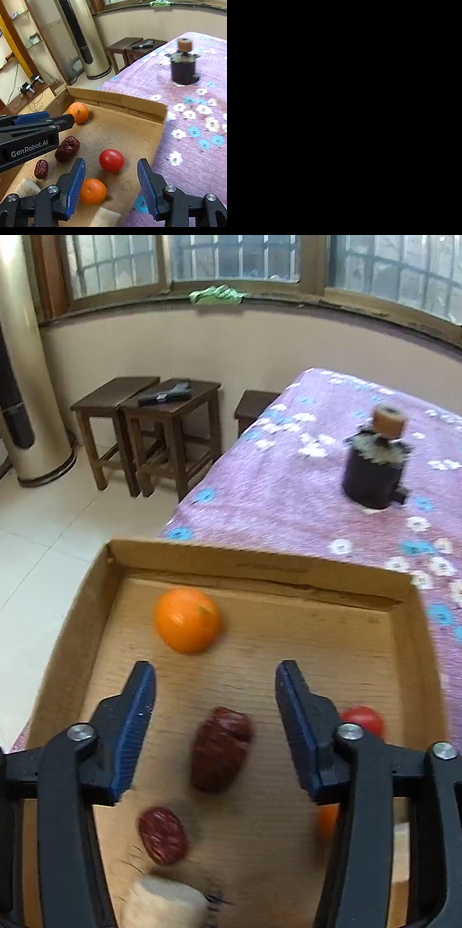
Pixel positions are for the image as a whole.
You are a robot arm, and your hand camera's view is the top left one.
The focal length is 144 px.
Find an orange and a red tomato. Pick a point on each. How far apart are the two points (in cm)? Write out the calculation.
Orange: at (78, 113), depth ≈ 24.3 cm
Red tomato: at (111, 160), depth ≈ 17.1 cm
Difference across the image ≈ 8.5 cm
Depth difference = 24.3 − 17.1 = 7.2 cm
Total distance = √(difference across the image² + depth difference²) = √(8.5² + 7.2²) = 11.1 cm
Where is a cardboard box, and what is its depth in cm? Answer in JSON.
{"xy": [125, 100], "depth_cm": 22.7}
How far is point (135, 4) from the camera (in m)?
1.118
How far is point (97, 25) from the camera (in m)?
1.666
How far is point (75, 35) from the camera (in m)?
1.481
